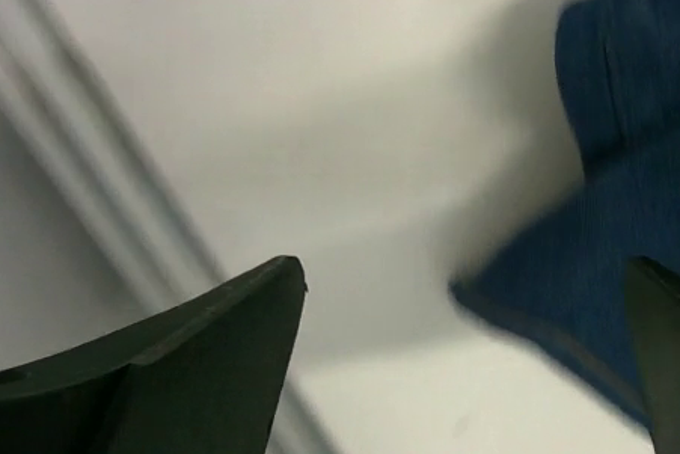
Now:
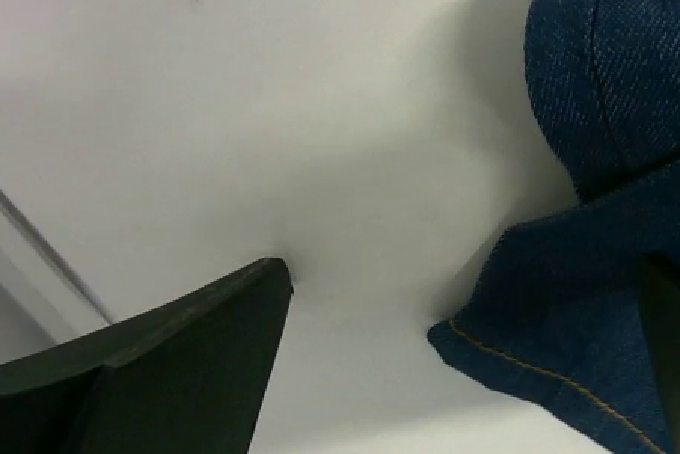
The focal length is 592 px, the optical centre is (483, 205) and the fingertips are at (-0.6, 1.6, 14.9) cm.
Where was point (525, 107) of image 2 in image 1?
[551, 87]
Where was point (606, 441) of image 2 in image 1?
[595, 382]
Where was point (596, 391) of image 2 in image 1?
[588, 344]
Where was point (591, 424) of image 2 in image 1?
[583, 368]
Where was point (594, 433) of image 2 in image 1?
[585, 374]
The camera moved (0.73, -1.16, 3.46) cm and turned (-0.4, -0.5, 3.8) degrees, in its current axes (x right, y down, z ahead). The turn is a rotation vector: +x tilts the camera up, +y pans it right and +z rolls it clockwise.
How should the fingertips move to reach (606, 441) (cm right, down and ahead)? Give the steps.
In image 1: (595, 382)
Lens distortion: small
Without the rotation = (595, 382) rotated by (0.4, 0.5, -3.8) degrees = (611, 370)
Parallax in y = 370 - 441 = -71 px
Pixels from centre = 370 - 205 = 165 px
Depth = (focal length × move down - pixels from centre × move ahead) / parallax = (592 × (-1.16) - 165 × 3.46) / (-71) = (-686.72 - 570.9) / (-71) = -1257.62 / (-71) = 17.7 cm
Right of the camera = (x - centre x) × depth / focal length = (606 - 483) × 17.7 / 592 = 3.7 cm
Down from the camera = (y - centre y) × depth / focal length = (441 - 205) × 17.7 / 592 = 7.1 cm
Offset = (right, down, depth) - fingertips = (3.7, 7.1, 17.7) - (-0.6, 1.6, 14.9) = (4.3, 5.5, 2.8) cm
Between the fingers? no
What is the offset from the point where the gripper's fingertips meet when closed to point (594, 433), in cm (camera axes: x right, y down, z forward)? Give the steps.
In image 1: (585, 374)
Lens distortion: small
Without the rotation = (585, 374) rotated by (0.4, 0.5, -3.8) degrees = (601, 363)
Parallax in y = 363 - 433 = -70 px
Pixels from centre = 363 - 205 = 158 px
Depth = (focal length × move down - pixels from centre × move ahead) / parallax = (592 × (-1.16) - 158 × 3.46) / (-70) = (-686.72 - 546.68) / (-70) = -1233.4 / (-70) = 17.6 cm
Right of the camera = (x - centre x) × depth / focal length = (594 - 483) × 17.6 / 592 = 3.3 cm
Down from the camera = (y - centre y) × depth / focal length = (433 - 205) × 17.6 / 592 = 6.8 cm
Offset = (right, down, depth) - fingertips = (3.3, 6.8, 17.6) - (-0.6, 1.6, 14.9) = (3.9, 5.2, 2.7) cm
Between the fingers? no
